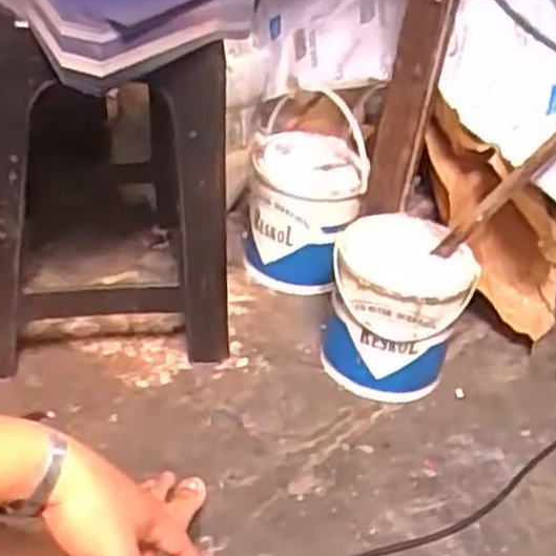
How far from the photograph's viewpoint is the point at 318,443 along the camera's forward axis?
1.01 m

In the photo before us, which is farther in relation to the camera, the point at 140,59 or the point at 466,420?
the point at 466,420

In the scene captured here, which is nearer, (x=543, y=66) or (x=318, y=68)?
(x=543, y=66)

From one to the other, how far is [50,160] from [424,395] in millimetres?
686

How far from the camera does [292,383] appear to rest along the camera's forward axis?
3.535 feet

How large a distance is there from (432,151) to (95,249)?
0.50 m

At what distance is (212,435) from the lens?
1.00 meters

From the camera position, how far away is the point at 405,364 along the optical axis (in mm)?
1036

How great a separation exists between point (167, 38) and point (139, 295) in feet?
1.12

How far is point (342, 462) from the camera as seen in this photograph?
98.3 centimetres

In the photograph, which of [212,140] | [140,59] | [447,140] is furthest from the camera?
[447,140]

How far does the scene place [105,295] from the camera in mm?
1014

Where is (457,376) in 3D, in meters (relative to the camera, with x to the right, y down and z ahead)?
(0.239, 0.132, 1.111)

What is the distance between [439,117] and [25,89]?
0.50 meters

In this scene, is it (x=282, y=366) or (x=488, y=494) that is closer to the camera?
(x=488, y=494)

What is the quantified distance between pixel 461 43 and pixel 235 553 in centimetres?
64.4

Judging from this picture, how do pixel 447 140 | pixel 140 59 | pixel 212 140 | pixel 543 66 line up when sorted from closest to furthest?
pixel 140 59 < pixel 212 140 < pixel 543 66 < pixel 447 140

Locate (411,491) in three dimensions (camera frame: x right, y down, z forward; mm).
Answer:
(154, 246, 961)

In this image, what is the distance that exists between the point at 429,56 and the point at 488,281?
1.059ft

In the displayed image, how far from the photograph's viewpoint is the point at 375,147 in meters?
1.13

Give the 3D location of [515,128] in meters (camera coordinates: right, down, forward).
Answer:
(0.303, -0.190, 1.070)

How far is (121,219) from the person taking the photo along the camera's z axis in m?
1.35

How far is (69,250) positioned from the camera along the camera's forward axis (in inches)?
48.27
